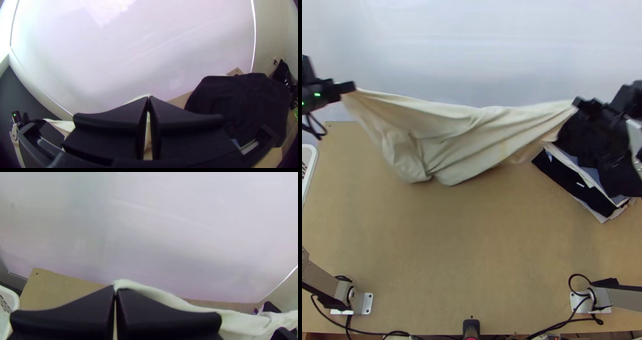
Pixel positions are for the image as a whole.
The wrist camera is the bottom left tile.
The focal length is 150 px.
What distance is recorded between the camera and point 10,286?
824 mm

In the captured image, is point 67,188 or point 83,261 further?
point 83,261

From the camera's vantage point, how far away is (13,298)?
33.7 centimetres

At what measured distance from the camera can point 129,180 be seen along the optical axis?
375mm

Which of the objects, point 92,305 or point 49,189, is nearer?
point 92,305

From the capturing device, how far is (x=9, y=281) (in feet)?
2.54

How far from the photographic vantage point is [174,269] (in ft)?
2.07

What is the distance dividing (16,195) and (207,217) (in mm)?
656

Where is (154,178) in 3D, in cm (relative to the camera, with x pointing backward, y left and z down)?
(-37.3, -2.3, -20.3)

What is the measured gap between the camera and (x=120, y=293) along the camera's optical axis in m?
0.08

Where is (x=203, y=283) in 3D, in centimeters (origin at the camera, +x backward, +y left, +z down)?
(-71.2, -26.9, 13.4)

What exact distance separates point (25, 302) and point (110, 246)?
1.179 feet

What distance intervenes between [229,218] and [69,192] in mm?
517

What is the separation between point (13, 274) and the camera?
2.282 feet

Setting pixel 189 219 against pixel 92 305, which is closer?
pixel 92 305

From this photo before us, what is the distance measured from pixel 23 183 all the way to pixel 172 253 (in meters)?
0.58

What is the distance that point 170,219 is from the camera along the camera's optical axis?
18.37 inches

